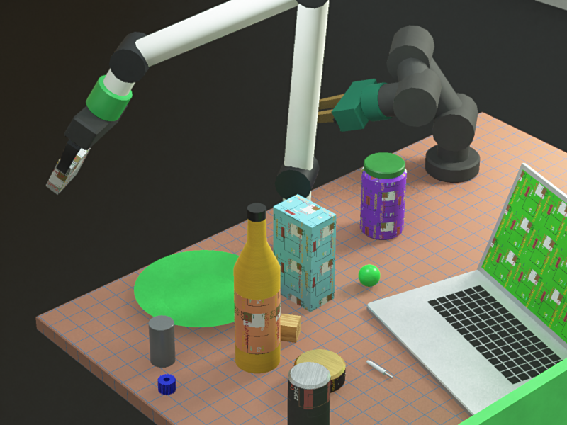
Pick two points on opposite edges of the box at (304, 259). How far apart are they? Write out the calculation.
Actual size ≈ 19.5 cm
Edge pixels: (304, 198), (304, 308)
Size in the image = 308 - 198 = 110 px
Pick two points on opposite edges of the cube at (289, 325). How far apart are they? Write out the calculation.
Actual size ≈ 4.6 cm
Edge pixels: (289, 341), (290, 314)
Size in the image = sqrt((290 - 289)^2 + (341 - 314)^2) = 27 px
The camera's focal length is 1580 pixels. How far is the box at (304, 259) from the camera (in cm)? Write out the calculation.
Distance = focal length * actual size / size in the image = 1580 * 19.5 / 110 = 280.1 cm
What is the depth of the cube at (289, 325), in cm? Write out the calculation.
Distance = focal length * actual size / size in the image = 1580 * 4.6 / 27 = 269.2 cm
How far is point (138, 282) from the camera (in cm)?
281.7
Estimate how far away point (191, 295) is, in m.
2.81
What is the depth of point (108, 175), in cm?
485.6
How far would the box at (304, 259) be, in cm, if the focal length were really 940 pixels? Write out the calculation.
Distance = focal length * actual size / size in the image = 940 * 19.5 / 110 = 166.6 cm
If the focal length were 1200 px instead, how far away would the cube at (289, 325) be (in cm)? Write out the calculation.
Distance = focal length * actual size / size in the image = 1200 * 4.6 / 27 = 204.4 cm
